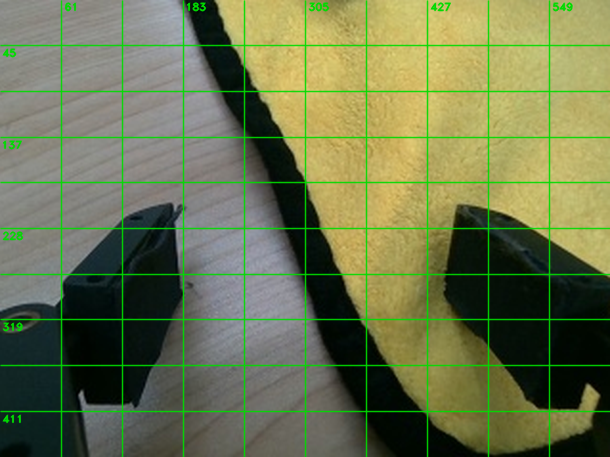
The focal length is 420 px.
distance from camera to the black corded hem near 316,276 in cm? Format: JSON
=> {"estimate_cm": 10.8}
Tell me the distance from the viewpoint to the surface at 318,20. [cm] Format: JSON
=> {"estimate_cm": 14.6}
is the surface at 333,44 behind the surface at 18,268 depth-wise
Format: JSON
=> {"estimate": true}
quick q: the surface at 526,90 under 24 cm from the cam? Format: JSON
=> {"estimate": true}
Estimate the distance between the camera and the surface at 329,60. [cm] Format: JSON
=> {"estimate_cm": 13.8}
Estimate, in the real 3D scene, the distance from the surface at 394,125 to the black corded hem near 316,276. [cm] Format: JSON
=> {"estimate_cm": 4.5}
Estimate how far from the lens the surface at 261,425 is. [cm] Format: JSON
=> {"estimate_cm": 9.3}
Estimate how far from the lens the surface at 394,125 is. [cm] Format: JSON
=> {"estimate_cm": 11.2}
